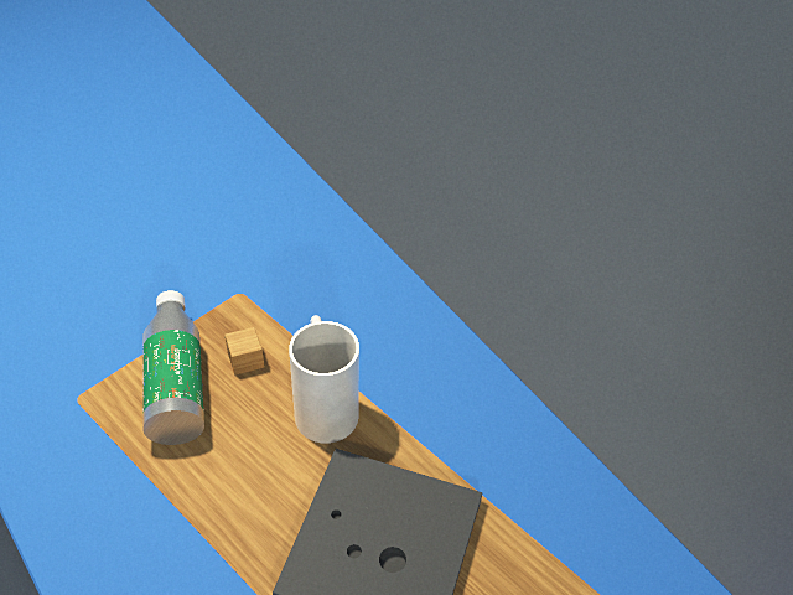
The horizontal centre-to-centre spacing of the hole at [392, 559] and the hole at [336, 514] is 68 millimetres.
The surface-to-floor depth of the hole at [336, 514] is 7 millimetres.
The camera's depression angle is 48°.
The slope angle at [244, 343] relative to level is 0°.
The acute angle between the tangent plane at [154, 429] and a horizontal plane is 90°.
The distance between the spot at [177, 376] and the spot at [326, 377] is 160 millimetres.
